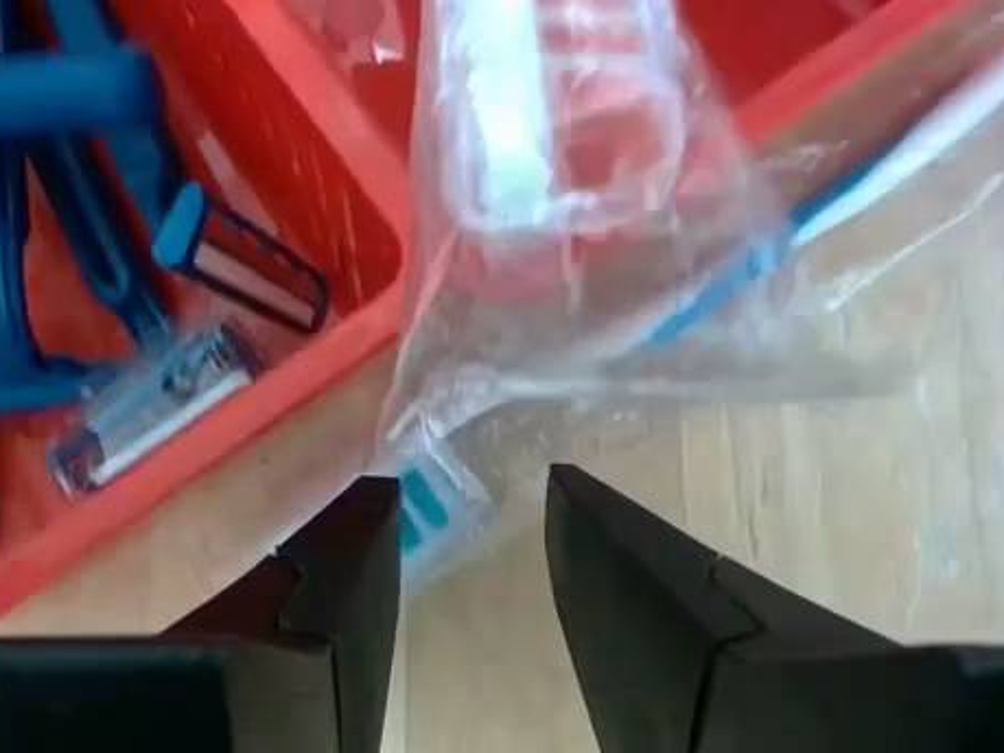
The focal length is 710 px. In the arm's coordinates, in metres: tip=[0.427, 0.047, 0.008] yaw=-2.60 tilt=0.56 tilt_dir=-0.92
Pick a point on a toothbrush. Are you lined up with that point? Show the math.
Toothbrush: pixel (996, 82)
Going straight down, the gripper lands at: (466, 492)
Error right in the picture ≈ 0.095 m
Error up in the picture ≈ 0.070 m
Picture right, in the arm's axes = (cos(yaw), sin(yaw)) = (cos(-2.60), sin(-2.60)) = (-0.857, -0.516)
Picture up, in the arm's axes = (-sin(yaw), cos(yaw)) = (0.516, -0.857)
Move = error right * picture right + error up * picture up = 0.095 * (-0.857, -0.516) + 0.070 * (0.516, -0.857) = (-0.045, -0.109) m
Goal = tip + move = (0.427, 0.047) + (-0.045, -0.109) = (0.382, -0.062) m
Distance to move = sqrt((-0.045)^2 + (-0.109)^2) = 0.118 m
Lined up (within 0.02 m)? 0.118 >= 0.02, so no
